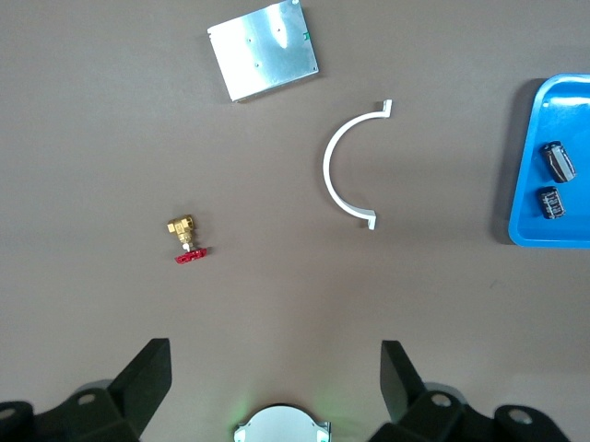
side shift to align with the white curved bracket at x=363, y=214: Right by 4 in
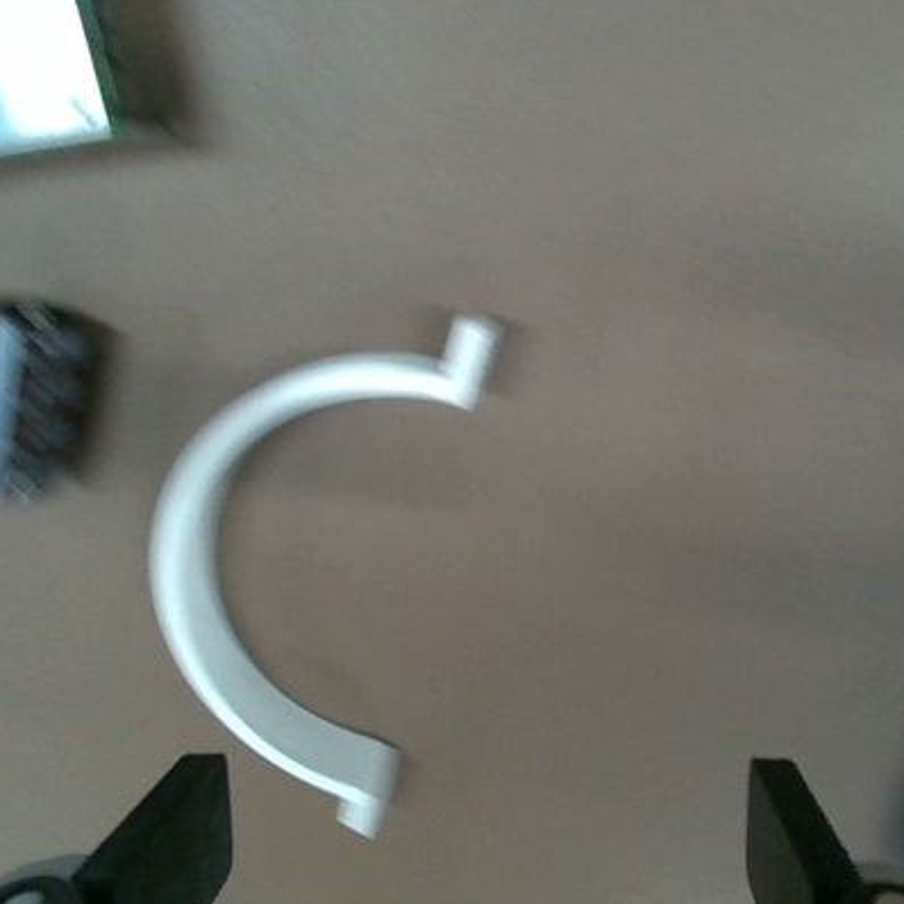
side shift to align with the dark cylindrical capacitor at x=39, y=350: Left by 6 in
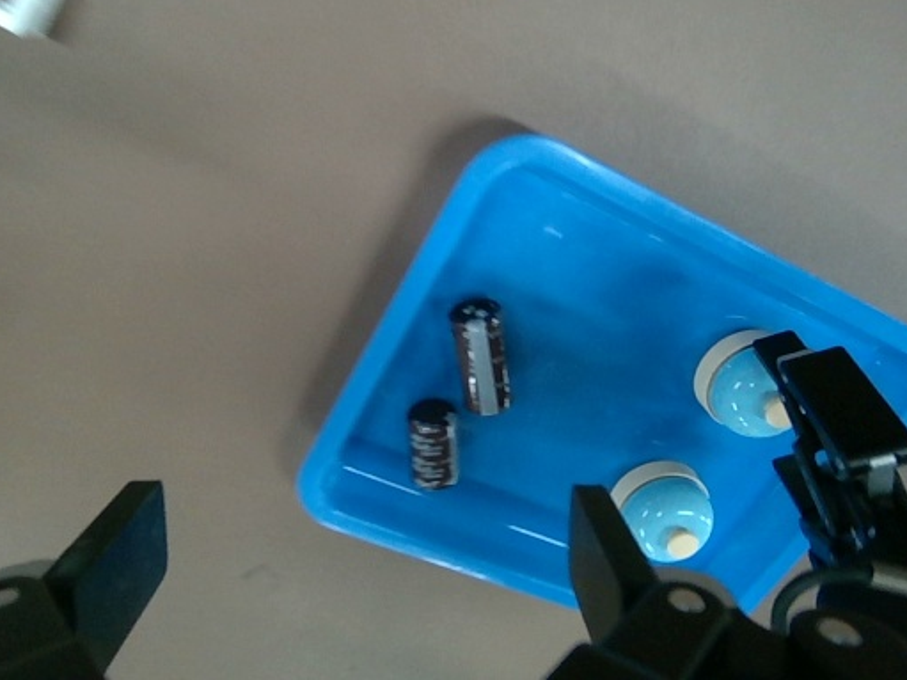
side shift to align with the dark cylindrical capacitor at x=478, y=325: Right by 2 in
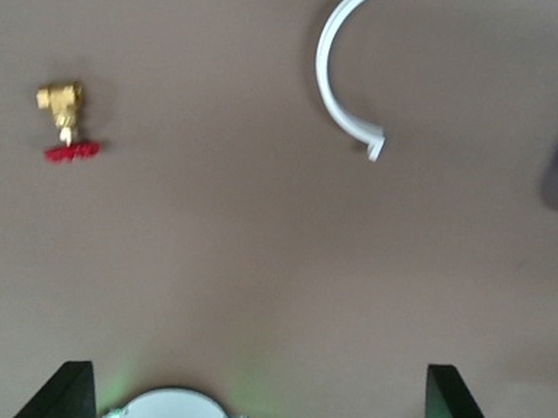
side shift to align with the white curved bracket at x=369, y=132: Right by 3 in
